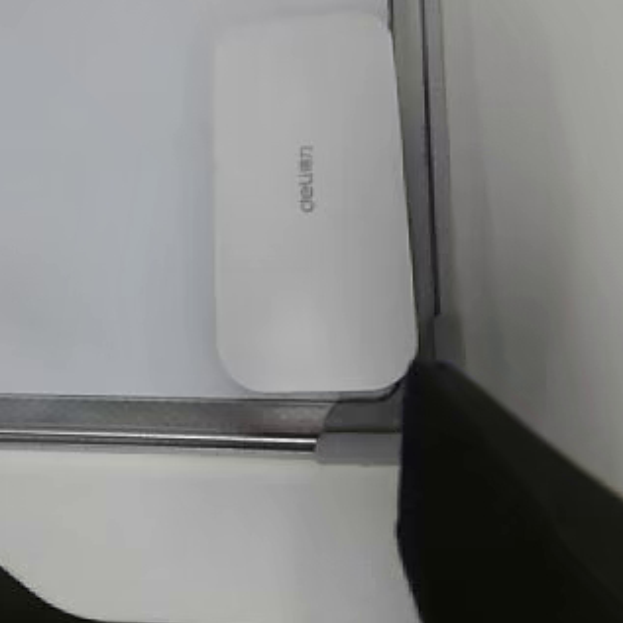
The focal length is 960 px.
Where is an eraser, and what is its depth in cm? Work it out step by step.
Location: (307, 232)
Edge pixels: (213, 210), (406, 200)
Size in the image = sqrt((406 - 213)**2 + (210 - 200)**2) = 193 px
Real size ~ 6.3 cm
Distance = focal length * real size / size in the image = 960 * 6.3 / 193 = 31.3 cm
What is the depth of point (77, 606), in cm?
32.0
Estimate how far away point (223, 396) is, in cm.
32.4
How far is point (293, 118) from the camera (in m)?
0.331
